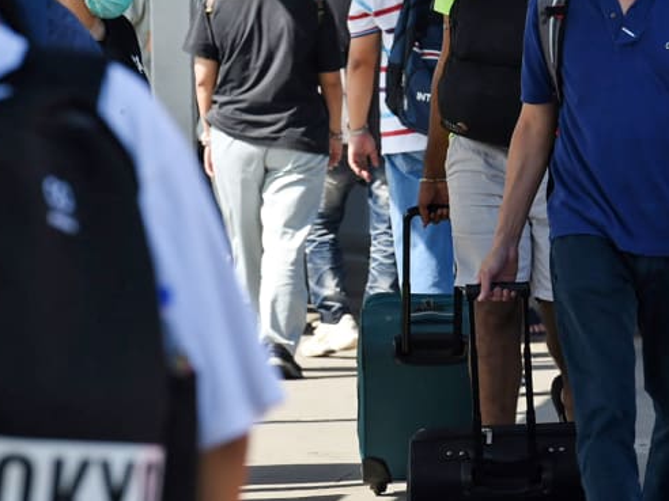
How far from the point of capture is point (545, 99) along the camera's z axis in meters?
9.44

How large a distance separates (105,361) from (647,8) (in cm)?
621

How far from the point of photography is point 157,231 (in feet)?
10.8

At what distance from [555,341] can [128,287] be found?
8918 millimetres

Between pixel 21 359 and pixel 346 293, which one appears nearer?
pixel 21 359

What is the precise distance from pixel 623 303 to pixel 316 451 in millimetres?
5011

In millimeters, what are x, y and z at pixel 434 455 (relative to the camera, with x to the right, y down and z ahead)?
(240, 492, 9936)

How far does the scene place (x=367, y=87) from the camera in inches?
618

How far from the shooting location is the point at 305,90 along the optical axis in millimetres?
16788

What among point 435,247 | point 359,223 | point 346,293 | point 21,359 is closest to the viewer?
point 21,359

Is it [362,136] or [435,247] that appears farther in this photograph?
[362,136]

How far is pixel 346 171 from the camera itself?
2002cm

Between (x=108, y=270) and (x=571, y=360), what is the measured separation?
625 centimetres

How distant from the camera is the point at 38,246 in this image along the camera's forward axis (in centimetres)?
301

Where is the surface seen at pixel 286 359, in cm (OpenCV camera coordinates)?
(-20, 45, 1697)

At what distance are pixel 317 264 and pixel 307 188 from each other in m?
2.64

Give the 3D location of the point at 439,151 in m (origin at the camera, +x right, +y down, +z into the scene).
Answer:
(0.30, -0.28, 11.79)

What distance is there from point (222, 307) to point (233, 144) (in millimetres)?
13310

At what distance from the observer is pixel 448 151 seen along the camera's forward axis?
1173 cm

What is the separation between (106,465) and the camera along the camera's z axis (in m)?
3.05

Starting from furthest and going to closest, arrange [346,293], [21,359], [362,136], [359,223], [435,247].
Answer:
[359,223], [346,293], [362,136], [435,247], [21,359]

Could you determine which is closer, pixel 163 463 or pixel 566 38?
pixel 163 463

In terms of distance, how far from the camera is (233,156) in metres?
16.7
